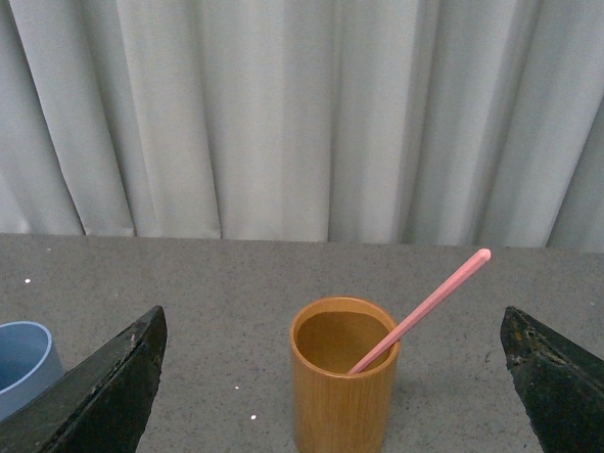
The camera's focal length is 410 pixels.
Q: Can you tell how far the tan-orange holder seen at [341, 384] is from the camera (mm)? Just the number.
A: 279
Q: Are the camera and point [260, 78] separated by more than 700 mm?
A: Nope.
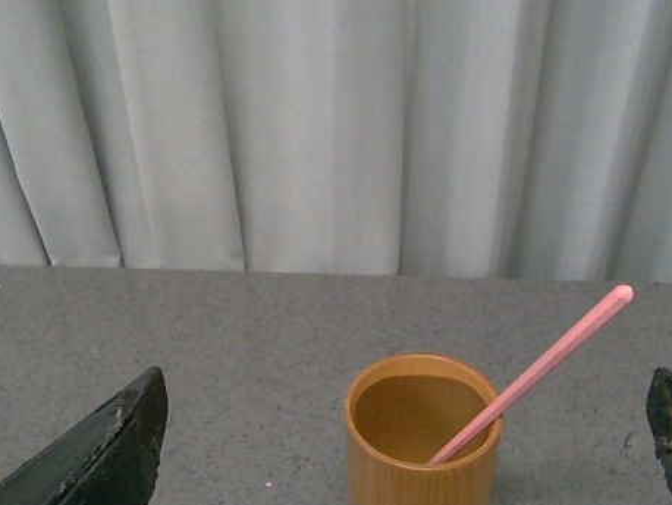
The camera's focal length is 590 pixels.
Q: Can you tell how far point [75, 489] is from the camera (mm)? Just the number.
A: 72
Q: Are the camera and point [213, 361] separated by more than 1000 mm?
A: Nope.
